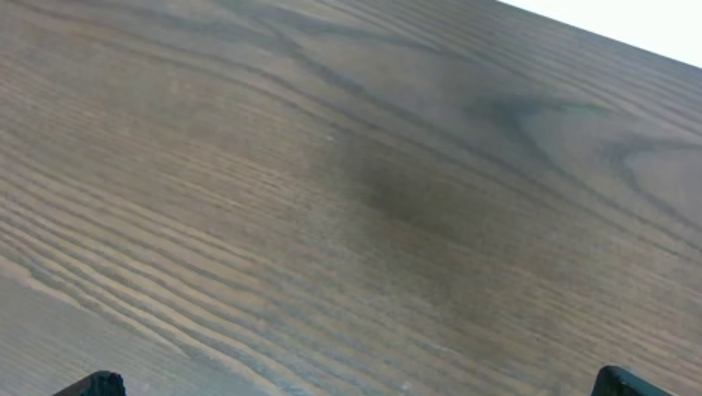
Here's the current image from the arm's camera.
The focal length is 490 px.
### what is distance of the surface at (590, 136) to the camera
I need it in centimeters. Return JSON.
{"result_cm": 36.7}

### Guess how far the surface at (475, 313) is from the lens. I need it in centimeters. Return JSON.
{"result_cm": 32.3}

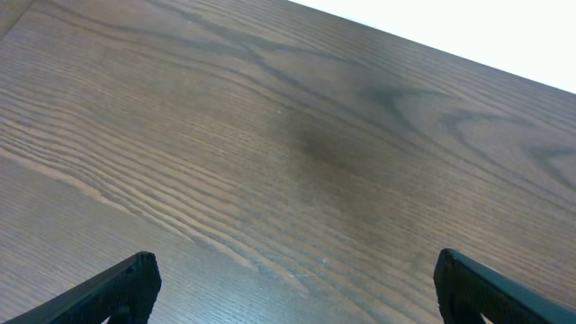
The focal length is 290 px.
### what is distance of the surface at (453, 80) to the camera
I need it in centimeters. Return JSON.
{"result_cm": 38.4}

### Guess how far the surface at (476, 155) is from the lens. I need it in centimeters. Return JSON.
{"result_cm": 35.3}

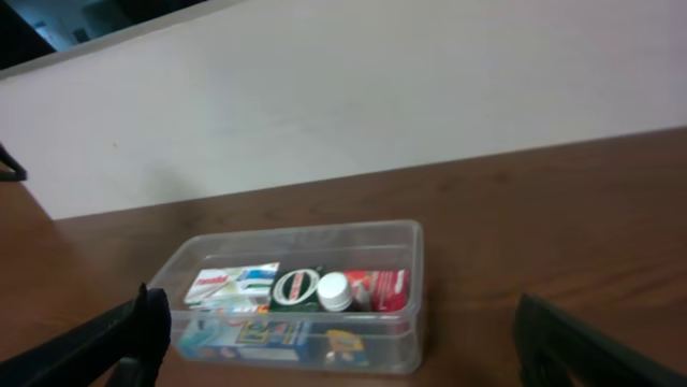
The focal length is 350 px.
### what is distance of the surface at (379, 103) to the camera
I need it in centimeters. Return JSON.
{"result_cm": 61.5}

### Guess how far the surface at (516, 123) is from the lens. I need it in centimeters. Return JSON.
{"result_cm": 59.6}

